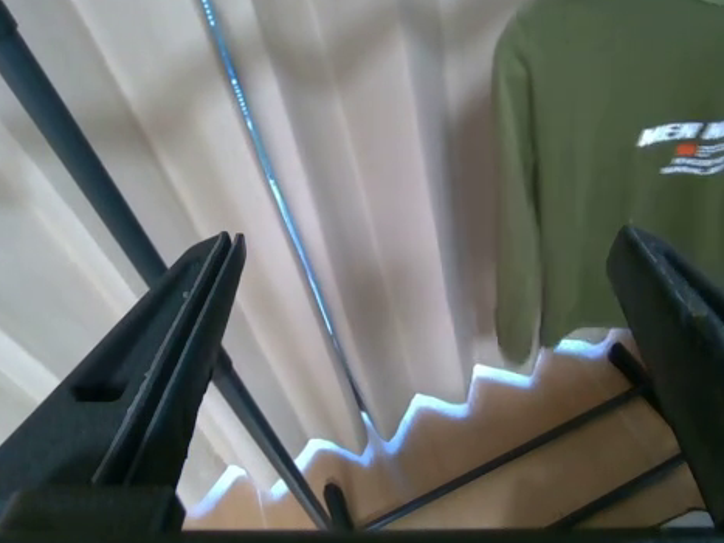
[request] Measure how much further back the spot at (x=76, y=334) is relative to the spot at (x=396, y=90). (Unit: cm) Digits only.
[reply] 10.7
[request] Measure how much further back the spot at (x=414, y=300) is relative to the spot at (x=329, y=44). (Unit: cm) Digits only.
[reply] 30.4
[request] Measure how much further back the spot at (x=447, y=202) is relative to the spot at (x=99, y=62). (Unit: cm) Digits only.
[reply] 23.0
[request] Could you work out the distance between the spot at (x=396, y=90) and the spot at (x=414, y=300), in cm? Digits only.
[reply] 35.8
[request] Give me the direct distance from the spot at (x=87, y=81) to the spot at (x=99, y=62). (Unit: cm) Digits only.
[reply] 2.5
